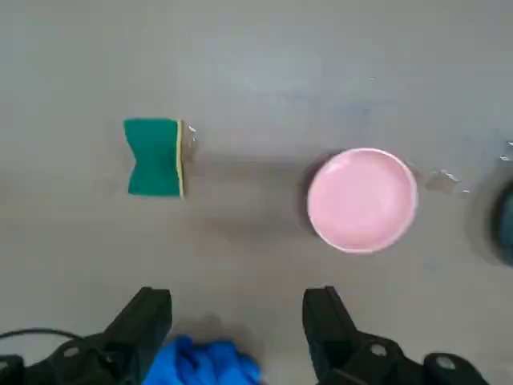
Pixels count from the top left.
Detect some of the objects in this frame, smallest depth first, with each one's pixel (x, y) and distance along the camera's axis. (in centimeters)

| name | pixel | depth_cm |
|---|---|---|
| green sponge | [155, 143] | 40.7 |
| pink plate | [361, 200] | 42.4 |
| blue cloth | [180, 362] | 47.6 |

